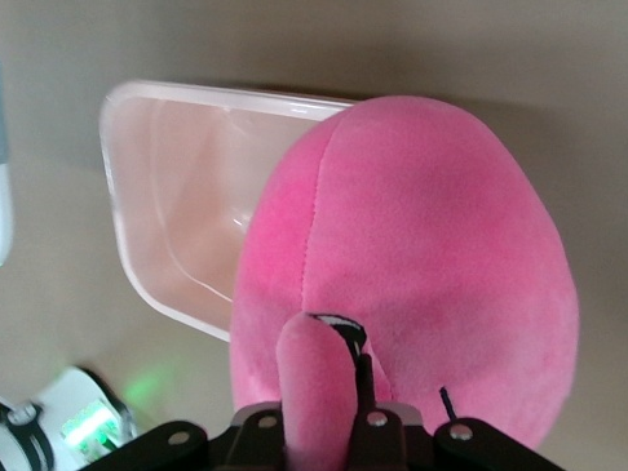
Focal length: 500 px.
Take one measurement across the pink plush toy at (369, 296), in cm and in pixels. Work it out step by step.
Actual size ~ 13.0 cm
Edge pixels: (231, 336), (559, 242)
Size in the image = sqrt((559 - 231)**2 + (336 - 242)**2) = 341 px
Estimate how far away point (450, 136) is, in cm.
19.6
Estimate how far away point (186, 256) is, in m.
0.560
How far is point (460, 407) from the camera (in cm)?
15.6
